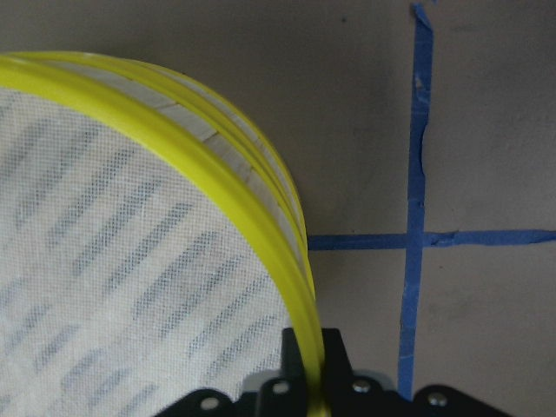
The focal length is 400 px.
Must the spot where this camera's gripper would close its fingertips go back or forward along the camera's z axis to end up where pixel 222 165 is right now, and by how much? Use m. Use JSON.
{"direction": "back", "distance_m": 0.048}

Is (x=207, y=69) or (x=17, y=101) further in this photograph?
(x=207, y=69)

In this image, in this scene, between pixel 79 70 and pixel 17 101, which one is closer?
pixel 79 70

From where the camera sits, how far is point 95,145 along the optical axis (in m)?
0.152

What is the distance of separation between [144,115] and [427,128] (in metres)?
0.171

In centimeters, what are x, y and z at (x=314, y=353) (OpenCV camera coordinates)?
(1.1, 4.5, 12.7)

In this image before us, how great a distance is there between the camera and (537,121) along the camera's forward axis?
22.5 cm

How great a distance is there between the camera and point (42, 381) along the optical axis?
179 mm

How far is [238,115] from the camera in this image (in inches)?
8.79

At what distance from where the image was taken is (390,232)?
0.247 metres

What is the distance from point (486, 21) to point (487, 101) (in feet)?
0.135

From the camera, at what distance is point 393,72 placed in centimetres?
22.1

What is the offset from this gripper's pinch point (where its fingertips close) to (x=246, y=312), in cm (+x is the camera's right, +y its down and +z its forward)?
(-2.5, -1.6, 0.4)

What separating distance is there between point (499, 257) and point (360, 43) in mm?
154

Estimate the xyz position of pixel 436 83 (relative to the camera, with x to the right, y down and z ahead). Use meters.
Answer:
(0.086, -0.069, 0.222)

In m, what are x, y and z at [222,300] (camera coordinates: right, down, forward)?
(-0.023, 0.038, 0.166)

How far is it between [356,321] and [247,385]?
0.513ft

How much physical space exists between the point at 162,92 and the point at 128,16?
11.6 cm

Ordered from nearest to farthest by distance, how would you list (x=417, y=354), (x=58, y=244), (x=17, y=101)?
1. (x=17, y=101)
2. (x=58, y=244)
3. (x=417, y=354)

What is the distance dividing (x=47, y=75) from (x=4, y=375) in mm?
143

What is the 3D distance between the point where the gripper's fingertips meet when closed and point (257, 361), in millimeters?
23

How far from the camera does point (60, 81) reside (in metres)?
0.107

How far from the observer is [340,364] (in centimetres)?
12.9

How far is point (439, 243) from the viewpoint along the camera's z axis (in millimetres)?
248

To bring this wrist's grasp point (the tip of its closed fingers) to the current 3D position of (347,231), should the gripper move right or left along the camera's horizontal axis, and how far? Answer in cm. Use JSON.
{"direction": "right", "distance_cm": 3.0}

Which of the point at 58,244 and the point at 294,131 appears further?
the point at 294,131

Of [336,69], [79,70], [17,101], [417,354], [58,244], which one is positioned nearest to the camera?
[79,70]
